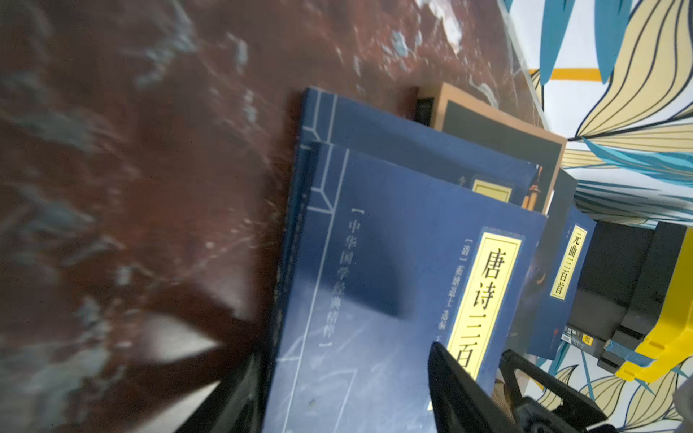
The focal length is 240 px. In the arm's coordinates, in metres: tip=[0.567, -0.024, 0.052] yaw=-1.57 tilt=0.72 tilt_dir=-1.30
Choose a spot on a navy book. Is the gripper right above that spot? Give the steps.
Navy book: at (375, 281)
Spot straight below the gripper: (345, 352)
Gap right in the picture ≈ 0.009 m
Gap up in the picture ≈ 0.029 m
Picture right, in the arm's axes = (cos(yaw), sin(yaw)) = (cos(-1.57), sin(-1.57)) = (0.001, -1.000)
Picture up, in the arm's axes = (-sin(yaw), cos(yaw)) = (1.000, 0.001)
Move = gap right × picture right + gap up × picture up = 0.009 × (0.001, -1.000) + 0.029 × (1.000, 0.001) = (0.029, -0.009) m
Target = tip + move = (0.567, -0.024) + (0.029, -0.009) = (0.596, -0.033) m
Distance to move = √(0.029² + (-0.009)²) = 0.030 m
Lined up (within 0.02 m)? 0.030 ≥ 0.02, so no
